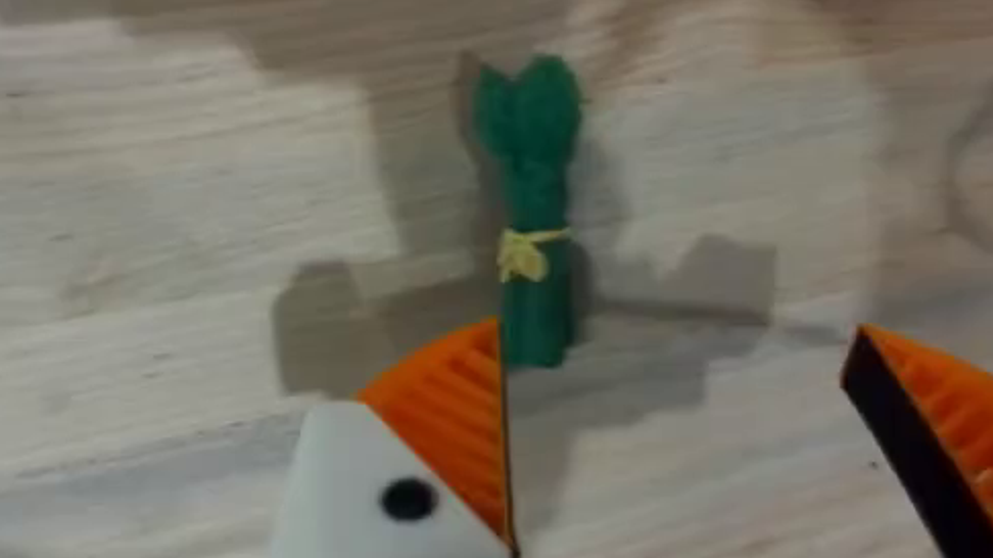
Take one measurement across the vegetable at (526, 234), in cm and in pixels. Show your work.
True size ≈ 9.5 cm
Opposite edges: (526, 66), (526, 366)
Apparent size = 366 - 66 = 300 px
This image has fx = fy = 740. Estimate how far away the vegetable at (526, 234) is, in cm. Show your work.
Depth = focal length * true size / apparent size = 740 * 9.5 / 300 = 23.4 cm
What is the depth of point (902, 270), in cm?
30.9
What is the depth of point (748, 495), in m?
0.324
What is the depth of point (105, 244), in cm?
22.3
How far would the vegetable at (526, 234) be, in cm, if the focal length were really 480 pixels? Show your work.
Depth = focal length * true size / apparent size = 480 * 9.5 / 300 = 15.2 cm
